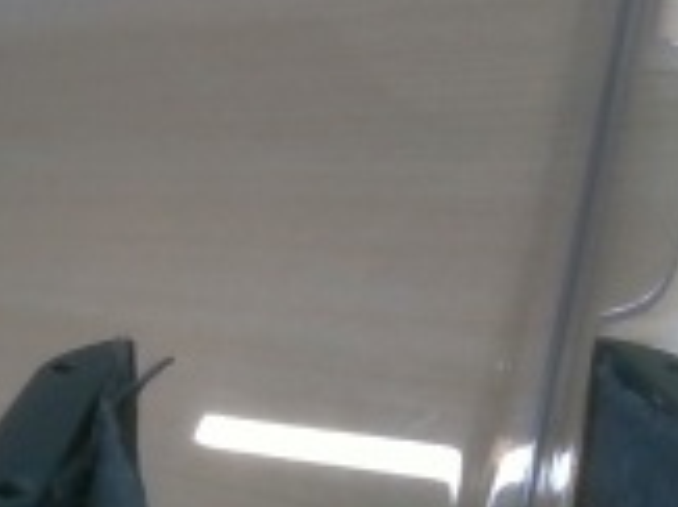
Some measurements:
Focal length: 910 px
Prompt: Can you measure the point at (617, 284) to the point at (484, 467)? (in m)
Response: approx. 0.030 metres

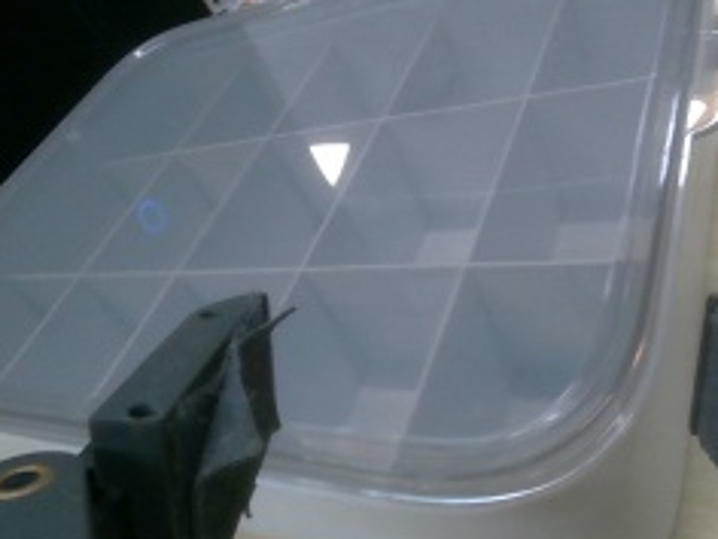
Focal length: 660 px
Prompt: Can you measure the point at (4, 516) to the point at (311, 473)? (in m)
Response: approx. 0.081 metres

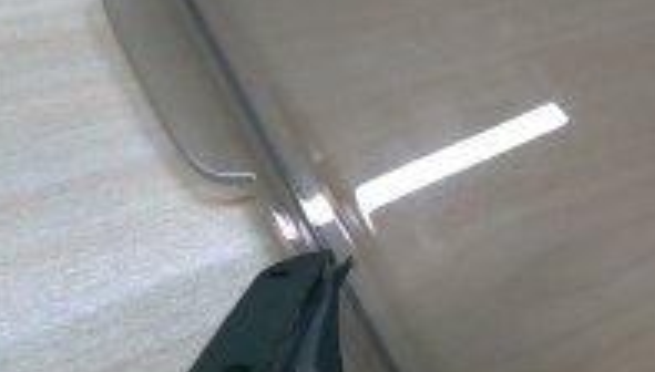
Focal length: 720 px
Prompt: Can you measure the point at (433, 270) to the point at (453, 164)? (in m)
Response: approx. 0.023 metres

